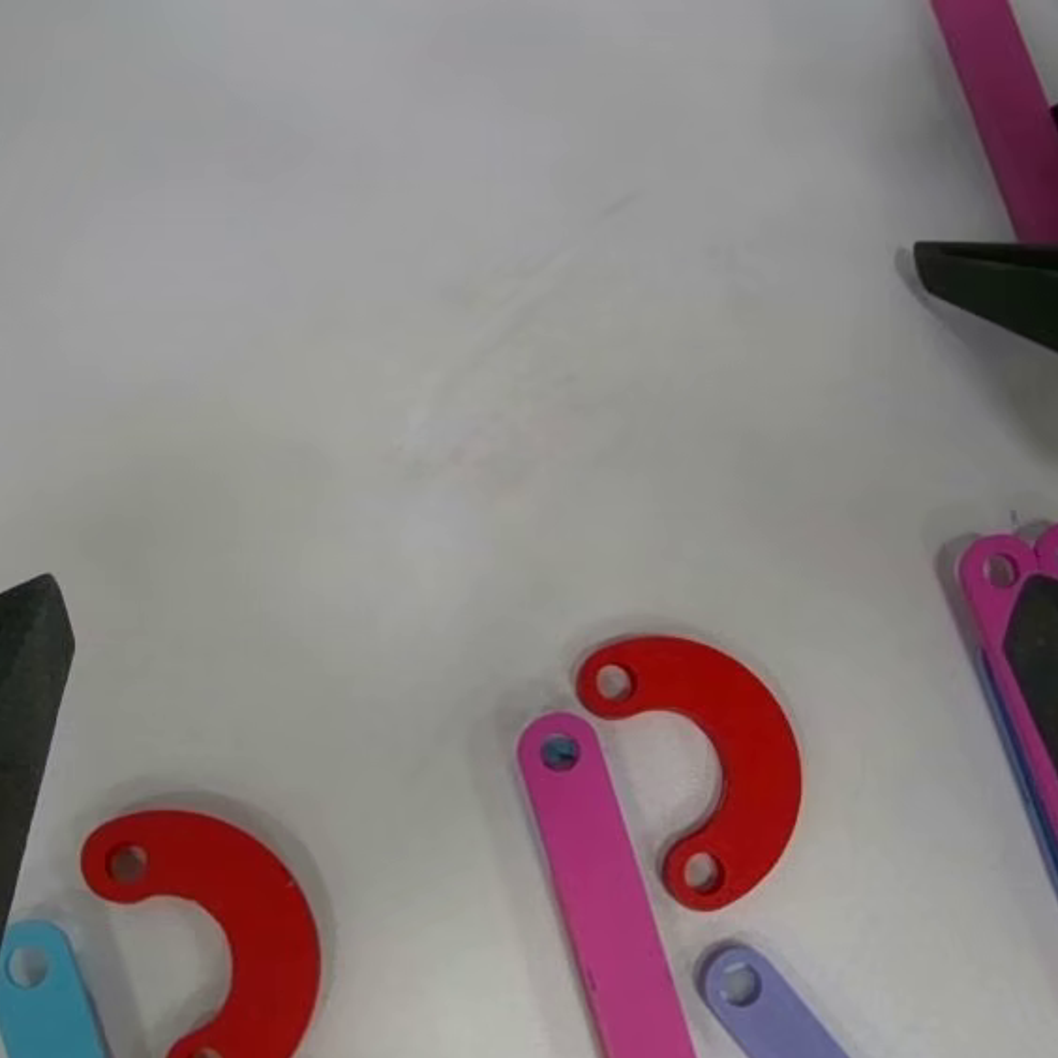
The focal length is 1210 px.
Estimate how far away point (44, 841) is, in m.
0.288
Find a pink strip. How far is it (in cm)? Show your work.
Location: (586, 841)
Opposite edges: (587, 1005), (675, 978)
Apparent size = √((675 - 587)² + (1005 - 978)²) = 92 px
Physical size ≈ 2.1 cm
Depth = focal length · physical size / apparent size = 1210 · 2.1 / 92 = 27.6 cm
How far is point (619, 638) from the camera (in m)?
0.306
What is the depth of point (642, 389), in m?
0.319
